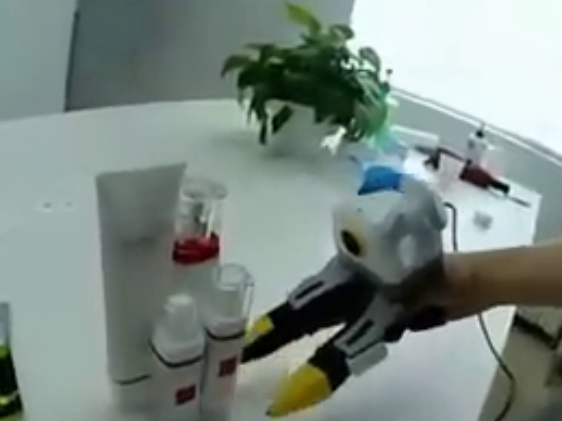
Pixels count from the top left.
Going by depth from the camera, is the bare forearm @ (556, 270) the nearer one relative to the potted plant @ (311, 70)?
yes
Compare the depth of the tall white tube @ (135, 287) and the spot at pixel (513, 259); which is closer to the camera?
the tall white tube @ (135, 287)
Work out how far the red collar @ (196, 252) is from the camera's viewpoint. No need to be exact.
12 inches
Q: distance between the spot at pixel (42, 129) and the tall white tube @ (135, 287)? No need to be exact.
35 inches
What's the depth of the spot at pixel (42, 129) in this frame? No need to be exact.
39 inches
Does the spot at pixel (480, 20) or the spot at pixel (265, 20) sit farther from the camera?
the spot at pixel (265, 20)
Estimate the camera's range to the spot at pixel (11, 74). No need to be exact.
101 inches
